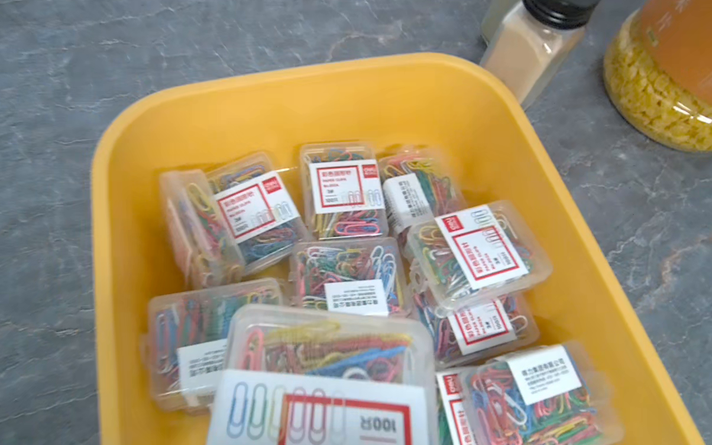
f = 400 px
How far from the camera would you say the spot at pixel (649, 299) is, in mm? 302
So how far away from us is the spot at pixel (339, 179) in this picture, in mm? 270
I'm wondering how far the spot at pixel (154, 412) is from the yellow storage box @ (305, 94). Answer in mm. 191
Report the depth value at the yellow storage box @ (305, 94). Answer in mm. 258
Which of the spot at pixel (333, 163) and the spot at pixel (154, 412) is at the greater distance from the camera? spot at pixel (333, 163)
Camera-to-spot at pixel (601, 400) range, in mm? 209
